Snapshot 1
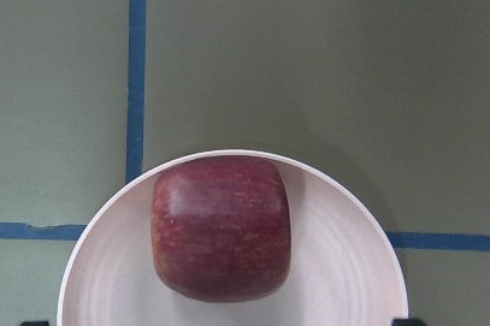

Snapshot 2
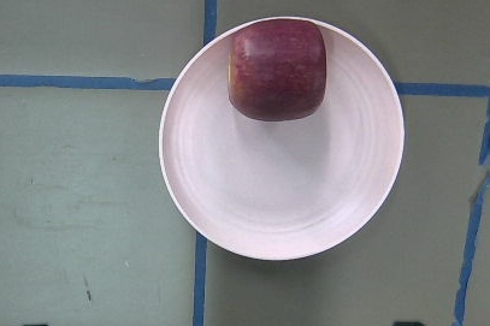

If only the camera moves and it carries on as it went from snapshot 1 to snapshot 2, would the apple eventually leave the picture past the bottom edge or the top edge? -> The top edge.
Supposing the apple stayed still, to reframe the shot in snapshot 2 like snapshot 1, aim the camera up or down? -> Up.
